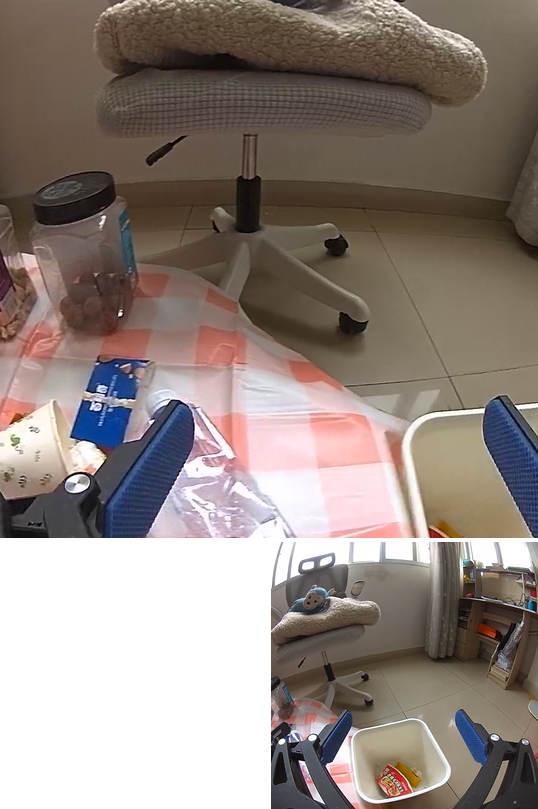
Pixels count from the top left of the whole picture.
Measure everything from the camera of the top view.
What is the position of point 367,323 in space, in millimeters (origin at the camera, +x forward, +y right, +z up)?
(754, 201, -113)

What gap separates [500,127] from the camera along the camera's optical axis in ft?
3.662

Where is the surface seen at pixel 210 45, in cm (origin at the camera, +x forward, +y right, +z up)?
(38.6, -7.9, 26.1)

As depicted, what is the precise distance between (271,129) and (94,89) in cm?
91.3

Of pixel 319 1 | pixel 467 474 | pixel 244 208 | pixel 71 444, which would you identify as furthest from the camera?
pixel 244 208

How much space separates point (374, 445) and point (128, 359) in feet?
0.794

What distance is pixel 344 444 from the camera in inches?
11.61

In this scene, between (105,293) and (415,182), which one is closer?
(105,293)

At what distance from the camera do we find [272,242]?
2.573 feet

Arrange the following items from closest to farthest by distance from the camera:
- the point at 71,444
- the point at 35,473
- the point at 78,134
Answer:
the point at 35,473
the point at 71,444
the point at 78,134

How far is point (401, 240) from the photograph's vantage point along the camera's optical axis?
3.682ft

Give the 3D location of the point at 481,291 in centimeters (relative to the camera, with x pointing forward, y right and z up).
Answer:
(92.0, 58.0, -5.4)

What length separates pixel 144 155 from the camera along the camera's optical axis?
1165 mm

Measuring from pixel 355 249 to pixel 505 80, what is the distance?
835 millimetres

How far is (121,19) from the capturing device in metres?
0.354

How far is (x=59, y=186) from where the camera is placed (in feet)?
1.180

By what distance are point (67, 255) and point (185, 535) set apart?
27.7cm

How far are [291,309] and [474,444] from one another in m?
0.550

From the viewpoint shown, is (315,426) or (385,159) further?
(385,159)

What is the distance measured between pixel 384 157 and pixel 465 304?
593mm

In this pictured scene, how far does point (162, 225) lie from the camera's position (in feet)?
3.791

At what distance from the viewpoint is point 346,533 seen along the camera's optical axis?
0.745ft

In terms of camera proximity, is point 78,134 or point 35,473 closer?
point 35,473
